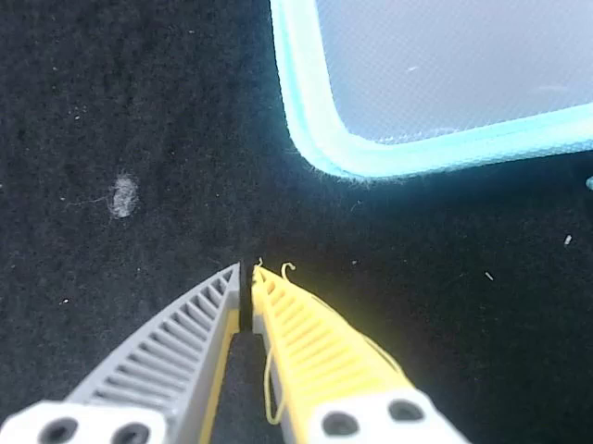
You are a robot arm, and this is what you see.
The range offset of the spot at pixel (87,118) beyond the spot at pixel (577,386) is 0.021 m.
The image puts the spot at pixel (456,254) at a depth of 0.141 m.
A straight line from the spot at pixel (89,154) to the spot at pixel (87,118) would be 0.014 m long.
The spot at pixel (89,154) lies at roughly 0.152 m from the camera.
The depth of the spot at pixel (56,285) is 0.147 m.
